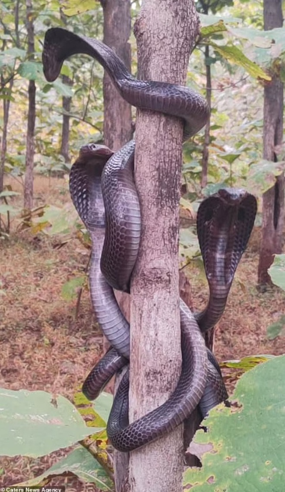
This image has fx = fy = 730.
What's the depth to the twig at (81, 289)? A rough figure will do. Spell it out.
Two hundred forty-one centimetres.

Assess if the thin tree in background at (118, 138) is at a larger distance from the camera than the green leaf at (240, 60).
Yes.

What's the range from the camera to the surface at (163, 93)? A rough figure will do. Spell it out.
One hundred one centimetres.

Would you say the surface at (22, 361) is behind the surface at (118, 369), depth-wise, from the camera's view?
Yes.

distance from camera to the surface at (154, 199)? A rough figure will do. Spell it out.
One hundred three centimetres.

